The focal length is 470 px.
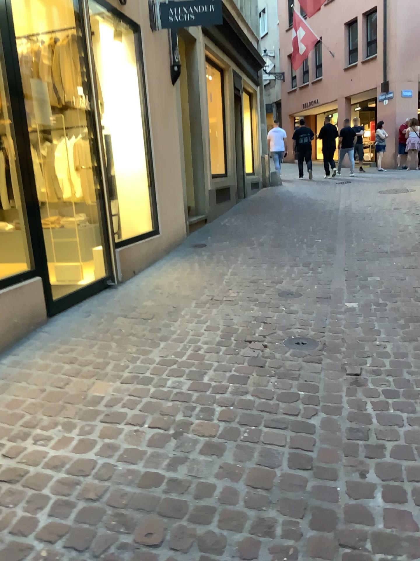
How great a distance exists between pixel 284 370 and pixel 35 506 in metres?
1.34

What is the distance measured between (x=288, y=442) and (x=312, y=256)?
3129 mm

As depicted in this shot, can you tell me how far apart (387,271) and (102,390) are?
9.00 ft

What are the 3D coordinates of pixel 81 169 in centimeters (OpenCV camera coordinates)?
(-109, -89, 396)

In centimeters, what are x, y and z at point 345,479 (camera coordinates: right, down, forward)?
(48, 72, 165)

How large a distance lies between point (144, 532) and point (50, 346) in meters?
1.57

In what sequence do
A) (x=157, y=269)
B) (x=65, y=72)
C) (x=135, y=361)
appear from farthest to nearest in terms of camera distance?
(x=157, y=269)
(x=65, y=72)
(x=135, y=361)

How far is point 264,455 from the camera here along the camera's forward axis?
1.80 metres

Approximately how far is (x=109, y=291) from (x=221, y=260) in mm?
1344

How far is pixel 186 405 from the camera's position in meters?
2.17

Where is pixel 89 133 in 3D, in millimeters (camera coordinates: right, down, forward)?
(-1017, -1196, 3982)

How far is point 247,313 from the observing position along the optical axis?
3.29 m

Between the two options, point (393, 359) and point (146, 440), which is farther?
point (393, 359)

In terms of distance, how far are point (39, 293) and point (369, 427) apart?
2.24m

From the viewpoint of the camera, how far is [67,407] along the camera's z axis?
7.17ft

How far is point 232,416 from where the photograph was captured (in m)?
2.07

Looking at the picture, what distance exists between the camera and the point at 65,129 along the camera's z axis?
3.78 metres

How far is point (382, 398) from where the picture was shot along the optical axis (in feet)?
6.92

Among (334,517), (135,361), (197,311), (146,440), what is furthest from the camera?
(197,311)

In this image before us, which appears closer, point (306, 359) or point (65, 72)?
point (306, 359)

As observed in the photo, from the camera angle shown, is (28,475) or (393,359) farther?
(393,359)

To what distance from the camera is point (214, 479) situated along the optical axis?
168cm

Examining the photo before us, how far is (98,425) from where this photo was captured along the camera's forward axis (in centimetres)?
204
